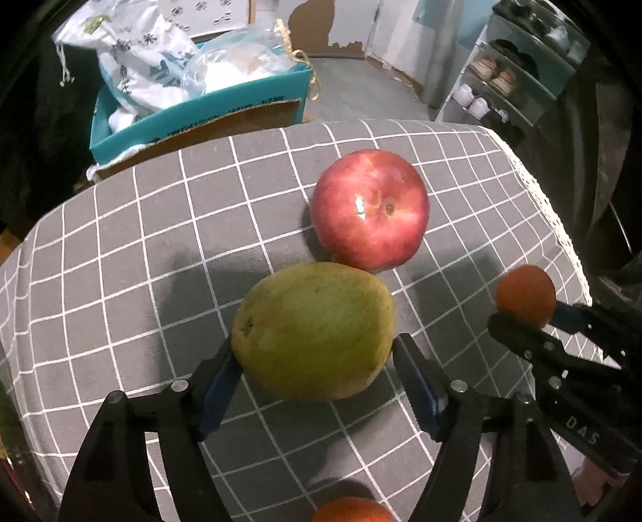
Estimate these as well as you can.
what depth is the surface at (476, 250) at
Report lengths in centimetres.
About 19.7 cm

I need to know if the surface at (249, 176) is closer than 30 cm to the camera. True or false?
True

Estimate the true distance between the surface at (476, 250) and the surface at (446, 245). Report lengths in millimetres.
About 38 mm

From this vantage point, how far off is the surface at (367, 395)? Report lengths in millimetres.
About 139 mm

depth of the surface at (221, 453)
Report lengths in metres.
About 0.107 m

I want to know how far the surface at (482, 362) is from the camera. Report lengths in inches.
About 6.2 in

